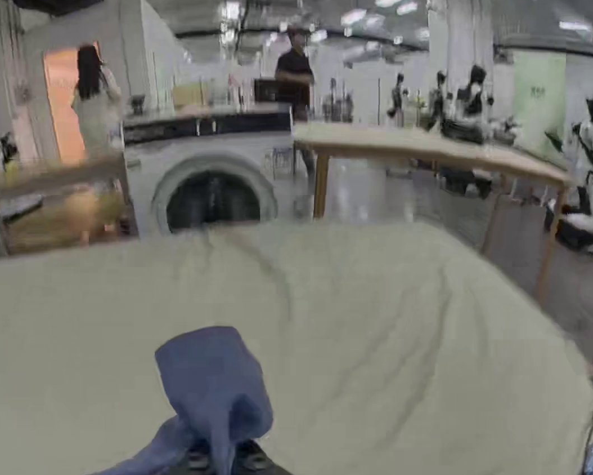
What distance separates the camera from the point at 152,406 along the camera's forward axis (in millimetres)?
295

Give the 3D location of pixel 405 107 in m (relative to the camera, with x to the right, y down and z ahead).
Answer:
(2.173, -2.548, 5.853)

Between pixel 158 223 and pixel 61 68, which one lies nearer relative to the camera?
pixel 158 223

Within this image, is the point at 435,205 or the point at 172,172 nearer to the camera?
the point at 172,172

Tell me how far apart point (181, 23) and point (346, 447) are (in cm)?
861.4

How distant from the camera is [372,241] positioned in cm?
73.3

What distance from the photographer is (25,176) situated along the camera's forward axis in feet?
3.11

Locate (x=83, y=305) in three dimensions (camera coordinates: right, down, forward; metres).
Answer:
(-0.367, 0.108, 0.460)

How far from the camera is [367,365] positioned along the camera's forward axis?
38.3cm

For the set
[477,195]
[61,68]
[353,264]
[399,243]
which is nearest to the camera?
[353,264]

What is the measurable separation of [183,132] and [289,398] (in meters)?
0.93

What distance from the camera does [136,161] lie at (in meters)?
0.99

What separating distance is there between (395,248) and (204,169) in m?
0.69

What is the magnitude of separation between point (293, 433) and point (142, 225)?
1.02 meters

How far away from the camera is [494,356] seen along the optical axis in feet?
1.34

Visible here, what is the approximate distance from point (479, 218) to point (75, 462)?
3.50m

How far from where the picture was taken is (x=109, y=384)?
0.31m

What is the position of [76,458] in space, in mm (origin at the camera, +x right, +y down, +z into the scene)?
(-218, 221, 214)

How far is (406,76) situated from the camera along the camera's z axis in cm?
593.0

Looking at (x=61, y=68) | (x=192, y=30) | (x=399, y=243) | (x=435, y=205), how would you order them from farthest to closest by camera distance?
(x=192, y=30), (x=61, y=68), (x=435, y=205), (x=399, y=243)

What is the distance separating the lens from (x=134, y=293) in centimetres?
50.0

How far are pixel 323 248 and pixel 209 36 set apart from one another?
8.02m

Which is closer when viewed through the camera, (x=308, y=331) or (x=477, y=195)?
(x=308, y=331)
